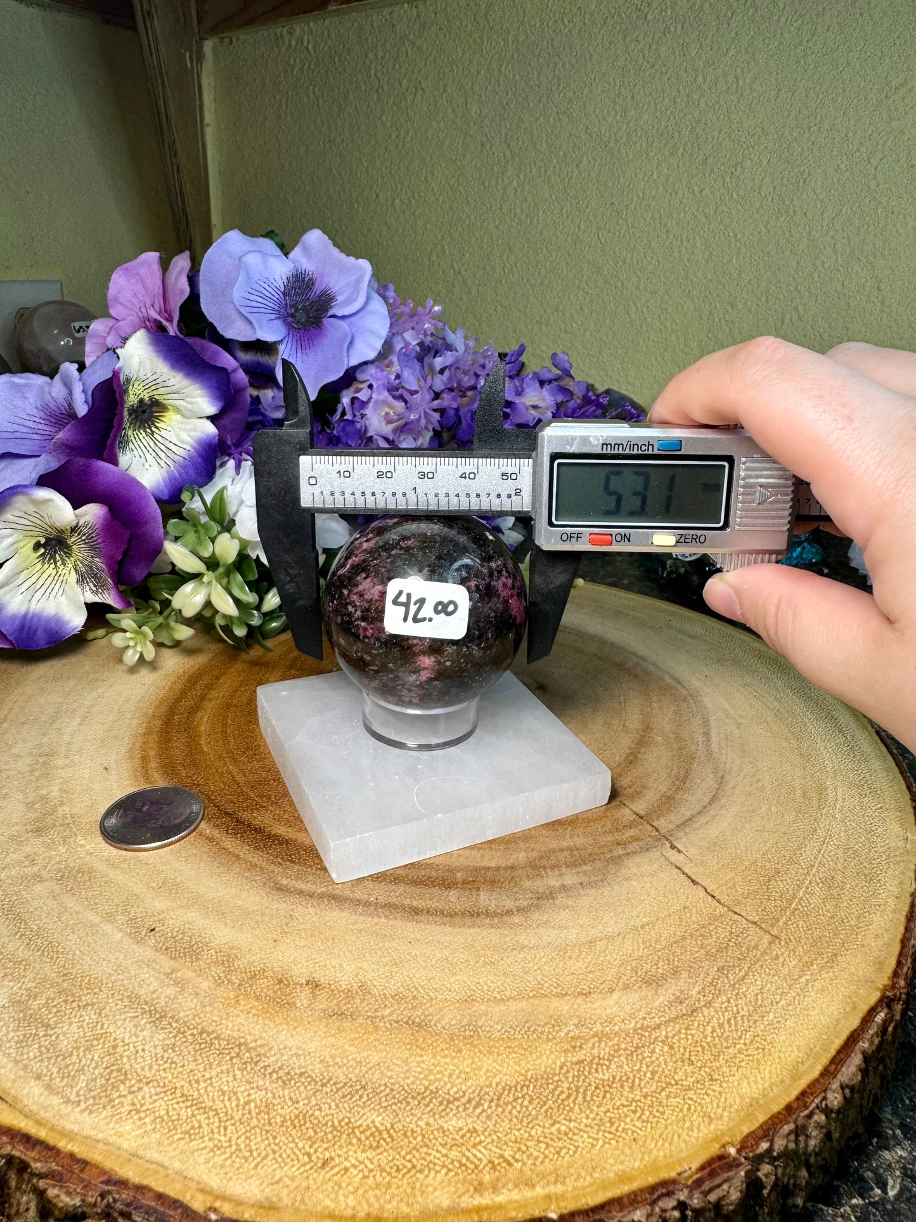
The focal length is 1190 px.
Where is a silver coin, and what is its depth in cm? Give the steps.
Pixel: (151, 818)
Edges: (99, 830), (203, 805)
Span in the image = sqrt((203 - 99)**2 + (830 - 805)**2) = 107 px
Physical span ~ 2.6 cm
Distance from the camera = focal length * physical span / span in the image = 1190 * 2.6 / 107 = 28.9 cm
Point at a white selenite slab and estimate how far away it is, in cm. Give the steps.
Pixel: (421, 786)
Edges: (277, 767), (610, 784)
Span in the image = sqrt((610 - 277)**2 + (784 - 767)**2) = 333 px
Physical span ~ 8.4 cm
Distance from the camera = focal length * physical span / span in the image = 1190 * 8.4 / 333 = 30.0 cm
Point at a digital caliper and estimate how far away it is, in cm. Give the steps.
Pixel: (532, 484)
Edges: (259, 499), (811, 499)
Span in the image = 811 - 259 = 552 px
Physical span ~ 13.3 cm
Distance from the camera = focal length * physical span / span in the image = 1190 * 13.3 / 552 = 28.7 cm
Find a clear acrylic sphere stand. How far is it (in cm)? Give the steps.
Pixel: (416, 722)
Edges: (363, 713), (473, 732)
Span in the image = sqrt((473 - 363)**2 + (732 - 713)**2) = 112 px
Physical span ~ 3.0 cm
Distance from the camera = focal length * physical span / span in the image = 1190 * 3.0 / 112 = 31.9 cm
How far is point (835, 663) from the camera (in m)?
0.245
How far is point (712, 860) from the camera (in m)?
0.284
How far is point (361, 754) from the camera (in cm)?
30.8
